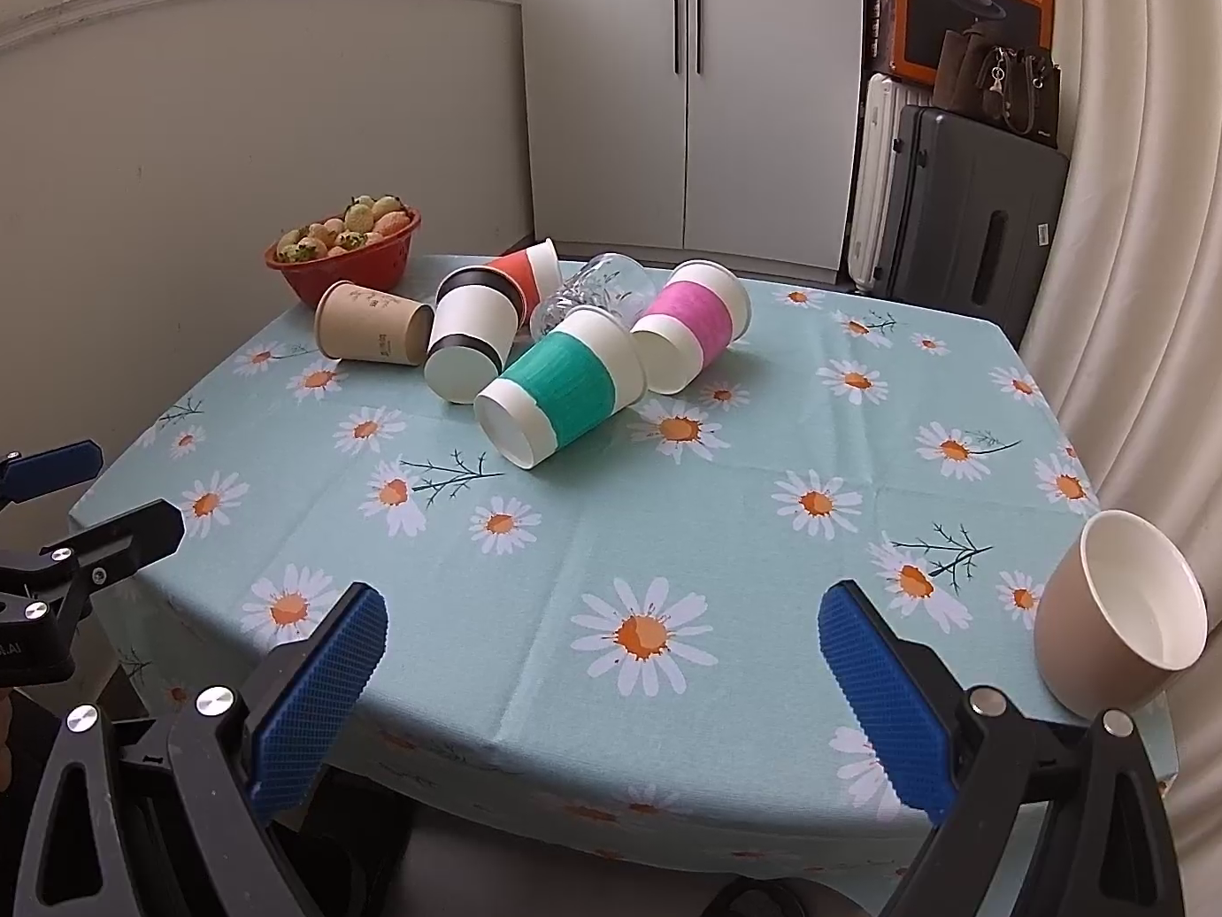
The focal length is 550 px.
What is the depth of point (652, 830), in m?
0.209
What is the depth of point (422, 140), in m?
1.097
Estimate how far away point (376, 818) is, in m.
0.472
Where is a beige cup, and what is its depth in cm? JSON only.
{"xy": [357, 321], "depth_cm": 40.2}
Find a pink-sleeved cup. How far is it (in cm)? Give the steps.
Position in the image: (701, 309)
Edge pixels: (658, 295), (716, 358)
Span in the image = sqrt((716 - 658)**2 + (358 - 295)**2) = 86 px
Actual span ~ 6.0 cm
Depth = focal length * actual span / span in the image = 550 * 6.0 / 86 = 38.4 cm
